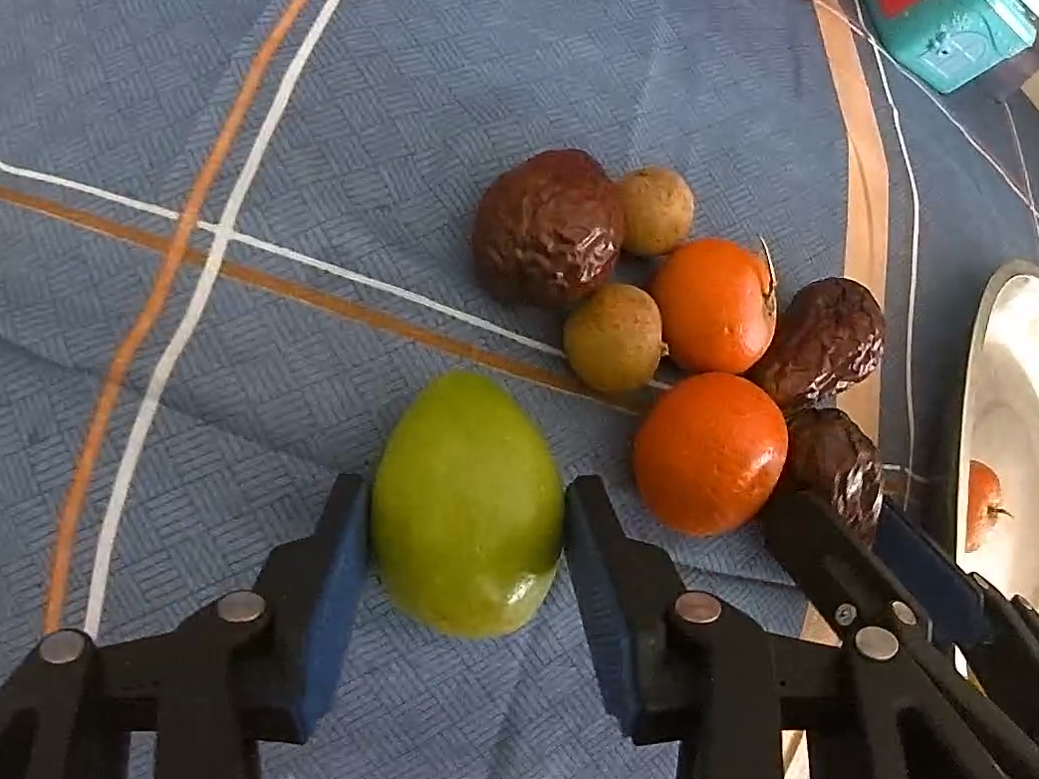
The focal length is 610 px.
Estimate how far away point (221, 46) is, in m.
0.142
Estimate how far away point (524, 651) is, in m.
0.126
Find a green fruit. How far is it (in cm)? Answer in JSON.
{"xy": [469, 480], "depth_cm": 10.3}
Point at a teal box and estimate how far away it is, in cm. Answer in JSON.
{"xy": [934, 8], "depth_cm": 20.9}
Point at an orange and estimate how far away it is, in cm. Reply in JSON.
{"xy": [712, 444], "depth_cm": 12.0}
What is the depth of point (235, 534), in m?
0.116
